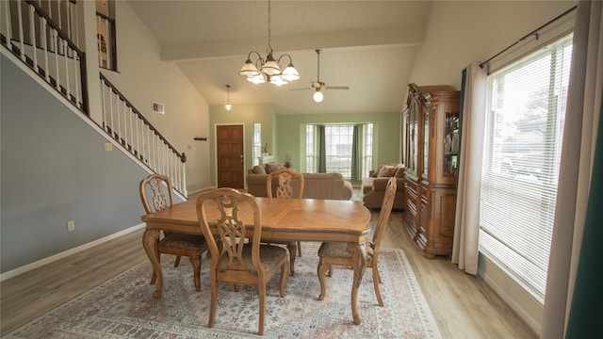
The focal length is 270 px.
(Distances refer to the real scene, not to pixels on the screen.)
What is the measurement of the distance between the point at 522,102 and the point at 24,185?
4775mm

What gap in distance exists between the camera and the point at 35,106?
2848 mm

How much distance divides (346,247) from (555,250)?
1222 millimetres

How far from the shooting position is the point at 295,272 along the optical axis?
109 inches

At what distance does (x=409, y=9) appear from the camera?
4.88 metres

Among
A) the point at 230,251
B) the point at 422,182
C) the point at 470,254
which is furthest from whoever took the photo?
the point at 422,182

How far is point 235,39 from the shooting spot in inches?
232

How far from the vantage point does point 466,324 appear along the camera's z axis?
197 centimetres

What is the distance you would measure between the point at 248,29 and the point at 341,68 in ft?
7.88

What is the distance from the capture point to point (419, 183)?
3.61m

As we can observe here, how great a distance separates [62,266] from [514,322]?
4297 mm

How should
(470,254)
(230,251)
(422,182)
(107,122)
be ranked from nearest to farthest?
1. (230,251)
2. (470,254)
3. (422,182)
4. (107,122)

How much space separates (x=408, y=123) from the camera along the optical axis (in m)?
4.99

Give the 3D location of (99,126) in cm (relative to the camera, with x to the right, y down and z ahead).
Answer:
(-268, -57, 354)

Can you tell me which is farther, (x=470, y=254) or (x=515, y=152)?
(x=470, y=254)

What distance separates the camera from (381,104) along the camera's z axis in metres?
8.16

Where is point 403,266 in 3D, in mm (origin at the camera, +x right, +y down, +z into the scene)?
(1115, 1063, 2918)

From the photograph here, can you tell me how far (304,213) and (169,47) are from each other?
6098mm

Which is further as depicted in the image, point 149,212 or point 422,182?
point 422,182

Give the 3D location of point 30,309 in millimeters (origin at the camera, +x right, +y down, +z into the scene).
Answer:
(-2183, 1127, 2156)

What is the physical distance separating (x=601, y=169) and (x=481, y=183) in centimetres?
180

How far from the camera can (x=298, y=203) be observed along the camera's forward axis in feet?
8.84

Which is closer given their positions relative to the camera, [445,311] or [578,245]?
[578,245]
